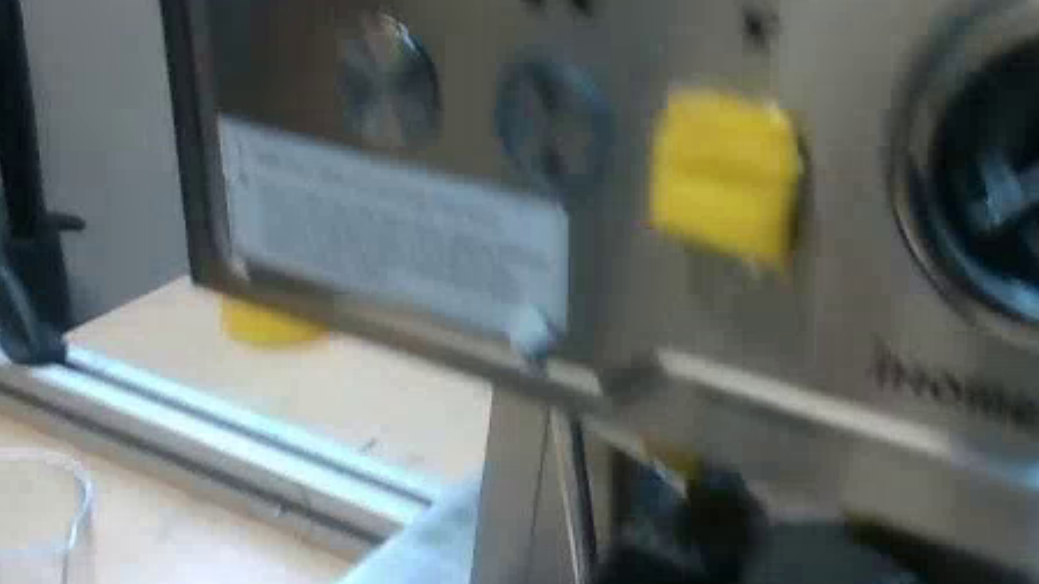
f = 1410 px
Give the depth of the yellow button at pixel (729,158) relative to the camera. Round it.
19 centimetres
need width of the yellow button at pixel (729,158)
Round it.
2 centimetres
